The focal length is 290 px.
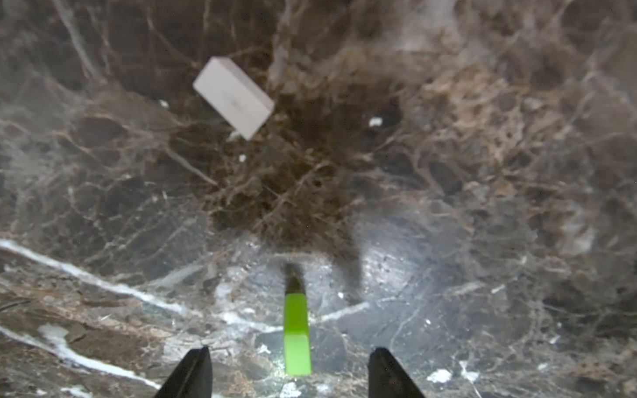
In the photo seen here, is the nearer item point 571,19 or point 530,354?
point 571,19

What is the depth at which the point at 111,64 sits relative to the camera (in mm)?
71

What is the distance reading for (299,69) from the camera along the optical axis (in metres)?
0.077

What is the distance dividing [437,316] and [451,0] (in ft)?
0.312

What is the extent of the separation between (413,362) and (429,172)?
0.077 m

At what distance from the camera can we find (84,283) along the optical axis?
3.80 inches

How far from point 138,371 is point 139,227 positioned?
0.217ft

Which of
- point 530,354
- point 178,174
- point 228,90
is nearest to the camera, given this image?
point 228,90

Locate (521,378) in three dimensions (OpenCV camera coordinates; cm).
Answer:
(8.3, 7.0, 13.2)

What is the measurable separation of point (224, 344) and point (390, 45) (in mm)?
112

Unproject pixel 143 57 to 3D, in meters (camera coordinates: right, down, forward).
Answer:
(-0.046, -0.034, 0.071)

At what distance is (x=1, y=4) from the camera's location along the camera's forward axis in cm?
6.3

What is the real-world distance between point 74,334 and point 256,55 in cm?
11.9

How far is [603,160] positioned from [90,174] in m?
0.152

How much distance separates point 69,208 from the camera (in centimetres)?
8.5

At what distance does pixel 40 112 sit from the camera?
74mm

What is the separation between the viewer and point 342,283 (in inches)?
4.14

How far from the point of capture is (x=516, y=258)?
0.107 metres

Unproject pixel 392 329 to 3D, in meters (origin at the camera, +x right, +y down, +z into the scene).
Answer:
(0.027, 0.046, 0.116)

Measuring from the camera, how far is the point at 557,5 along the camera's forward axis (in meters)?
0.078

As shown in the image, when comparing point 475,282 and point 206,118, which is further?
point 475,282

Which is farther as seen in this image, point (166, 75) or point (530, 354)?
point (530, 354)

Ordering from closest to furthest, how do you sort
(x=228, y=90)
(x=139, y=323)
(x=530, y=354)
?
(x=228, y=90) → (x=139, y=323) → (x=530, y=354)
